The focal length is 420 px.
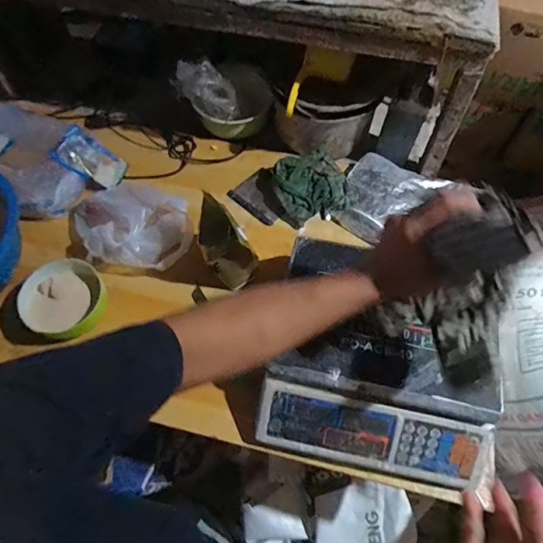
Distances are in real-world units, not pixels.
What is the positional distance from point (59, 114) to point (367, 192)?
738mm

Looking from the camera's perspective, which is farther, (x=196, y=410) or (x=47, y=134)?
(x=47, y=134)

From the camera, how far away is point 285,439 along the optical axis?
0.616 metres

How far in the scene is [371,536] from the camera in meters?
0.877

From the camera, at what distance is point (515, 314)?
746 millimetres

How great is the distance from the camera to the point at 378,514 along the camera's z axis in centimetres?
87.2

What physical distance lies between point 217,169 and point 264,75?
292mm

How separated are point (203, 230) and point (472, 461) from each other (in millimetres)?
509

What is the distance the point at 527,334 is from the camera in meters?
0.724

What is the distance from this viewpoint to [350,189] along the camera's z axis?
0.830 m

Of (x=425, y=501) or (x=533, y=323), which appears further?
(x=425, y=501)

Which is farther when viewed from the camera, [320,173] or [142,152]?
[142,152]

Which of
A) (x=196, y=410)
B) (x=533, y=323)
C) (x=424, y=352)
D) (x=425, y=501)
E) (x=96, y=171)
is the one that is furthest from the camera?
(x=425, y=501)

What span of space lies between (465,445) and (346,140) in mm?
608

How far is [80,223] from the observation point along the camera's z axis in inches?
32.26

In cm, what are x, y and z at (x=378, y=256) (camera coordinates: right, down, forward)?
(11.5, -1.6, 45.0)

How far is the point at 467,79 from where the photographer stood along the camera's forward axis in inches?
27.32

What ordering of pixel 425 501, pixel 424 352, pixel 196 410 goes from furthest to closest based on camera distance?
pixel 425 501 → pixel 196 410 → pixel 424 352

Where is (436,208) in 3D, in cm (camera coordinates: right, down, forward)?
(16.0, -6.2, 40.7)

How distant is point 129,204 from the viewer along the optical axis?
77.7 centimetres

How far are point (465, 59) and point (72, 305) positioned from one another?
2.531 feet

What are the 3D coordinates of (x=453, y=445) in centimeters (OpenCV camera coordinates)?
(25.2, 24.0, 57.8)
